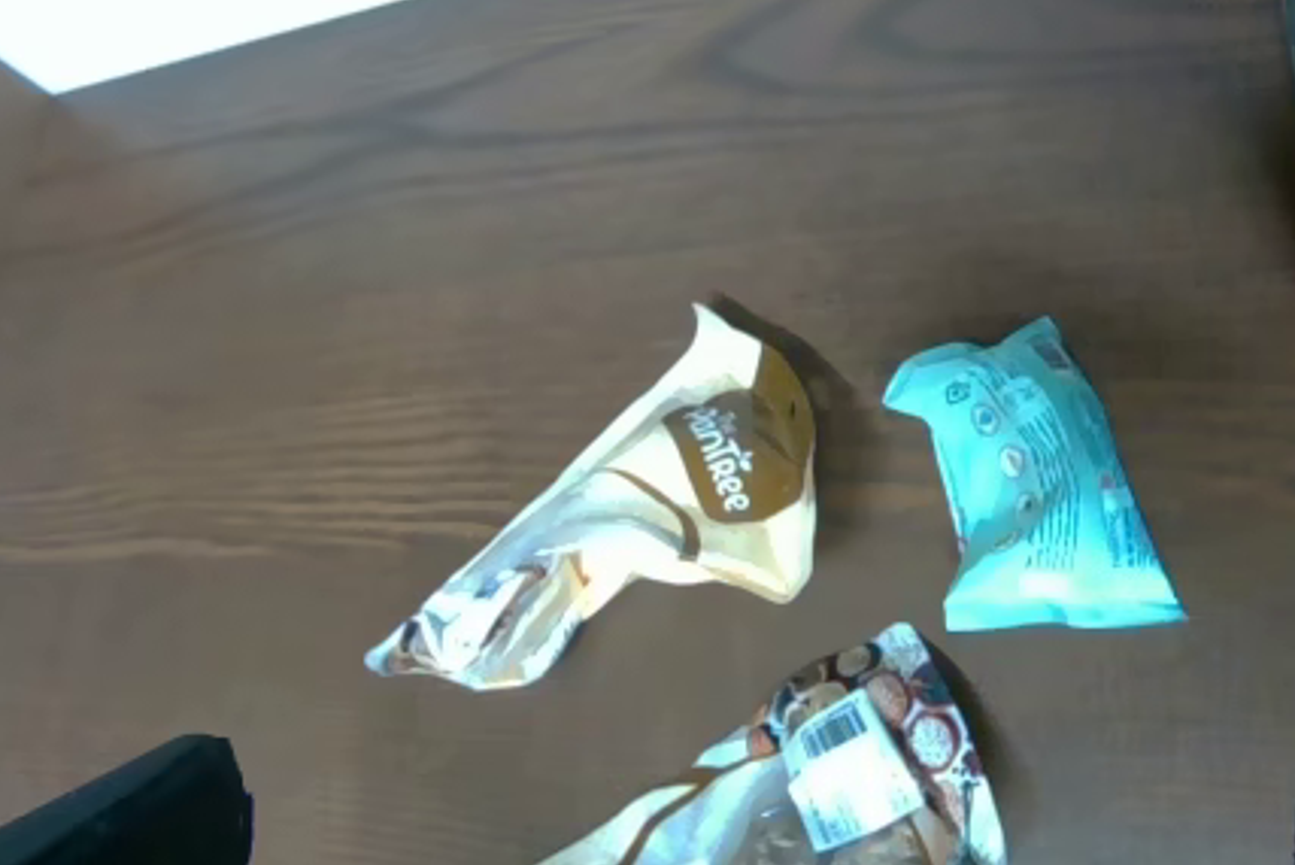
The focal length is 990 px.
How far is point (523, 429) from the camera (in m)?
0.474
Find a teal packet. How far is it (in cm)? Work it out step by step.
Position in the image: (1056, 550)
Endpoints: (989, 351), (1066, 623)
Size in pixels = √((1066 - 989)² + (623 - 351)²) = 283 px
Real size ≈ 10.0 cm
Distance = focal length × real size / size in pixels = 990 × 10.0 / 283 = 35.0 cm
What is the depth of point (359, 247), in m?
0.553
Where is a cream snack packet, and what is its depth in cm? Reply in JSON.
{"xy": [680, 505], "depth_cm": 37.8}
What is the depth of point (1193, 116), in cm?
40.8
